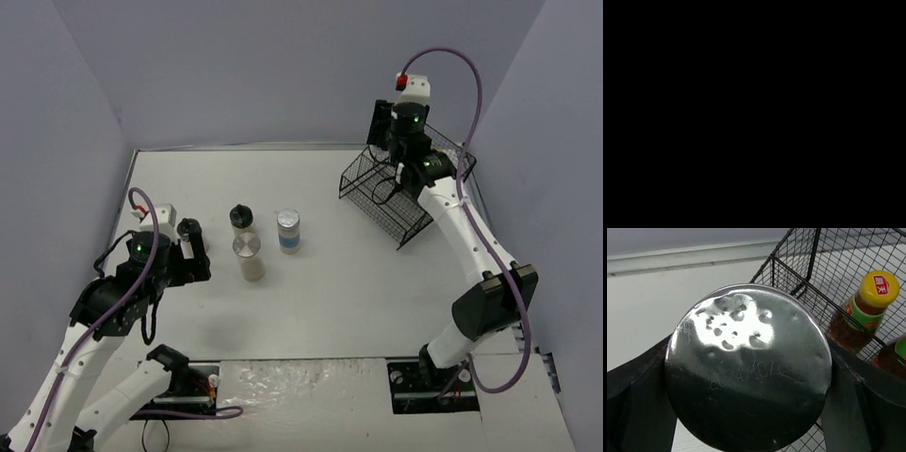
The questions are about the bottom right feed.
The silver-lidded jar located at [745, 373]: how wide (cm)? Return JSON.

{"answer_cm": 5.8}

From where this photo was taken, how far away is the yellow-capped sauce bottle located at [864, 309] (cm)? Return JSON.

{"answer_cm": 29.3}

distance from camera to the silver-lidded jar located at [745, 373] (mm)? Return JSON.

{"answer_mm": 108}

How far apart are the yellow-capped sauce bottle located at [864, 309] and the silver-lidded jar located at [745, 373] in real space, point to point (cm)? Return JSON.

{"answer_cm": 21.6}

